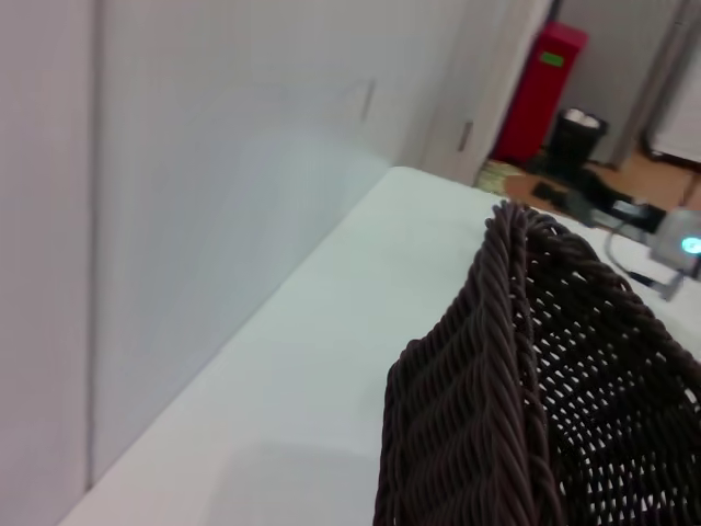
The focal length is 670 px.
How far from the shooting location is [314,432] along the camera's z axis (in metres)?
0.488

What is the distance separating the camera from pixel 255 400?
19.77 inches

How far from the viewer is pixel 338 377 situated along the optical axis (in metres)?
0.544

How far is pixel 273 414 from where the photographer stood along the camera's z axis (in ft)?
1.622

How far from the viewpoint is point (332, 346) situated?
57.5 cm

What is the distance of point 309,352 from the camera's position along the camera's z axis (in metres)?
0.563
